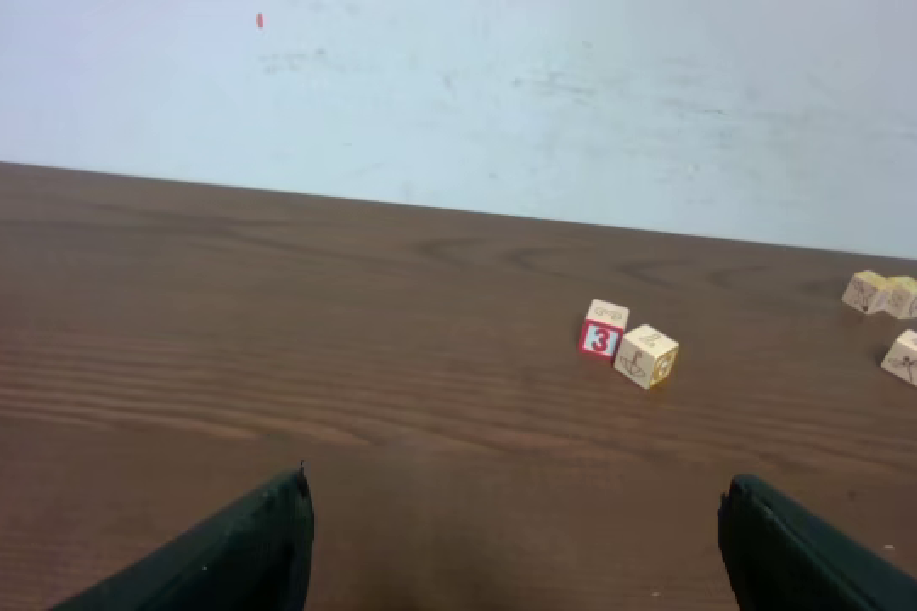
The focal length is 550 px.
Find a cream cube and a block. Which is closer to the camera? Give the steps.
Cream cube: pixel (909, 294), depth ≈ 50.9 cm
Block: pixel (647, 348), depth ≈ 37.7 cm
Depths: 37.7 < 50.9
Closer: block
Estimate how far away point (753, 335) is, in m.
0.47
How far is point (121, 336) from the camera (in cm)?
36.4
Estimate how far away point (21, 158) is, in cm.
55.7
